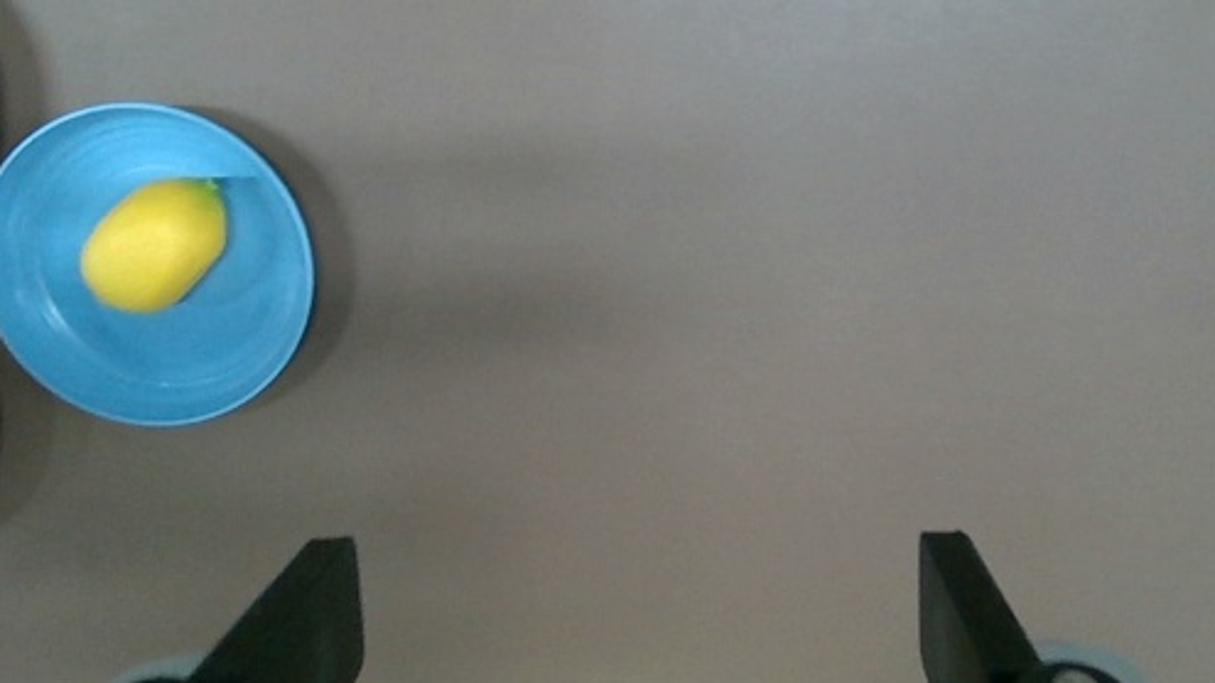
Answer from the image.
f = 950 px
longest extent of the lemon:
87 mm.
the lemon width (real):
59 mm.
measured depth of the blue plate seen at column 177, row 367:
593 mm.
